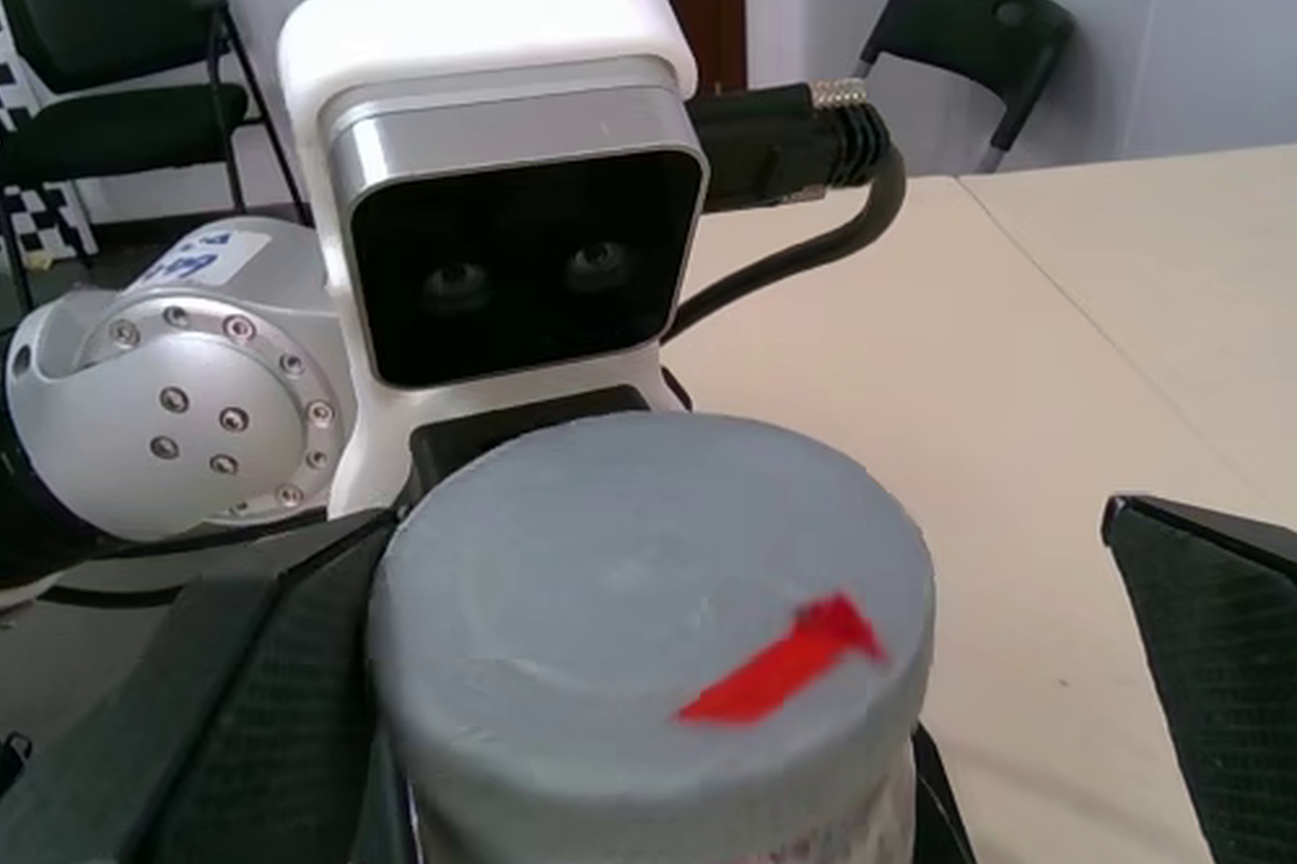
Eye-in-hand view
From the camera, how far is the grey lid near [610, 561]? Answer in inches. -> 3.2 inches
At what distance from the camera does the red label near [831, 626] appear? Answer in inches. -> 3.0 inches
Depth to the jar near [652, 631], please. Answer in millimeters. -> 76 millimeters
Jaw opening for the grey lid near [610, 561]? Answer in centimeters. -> 4.5 centimeters
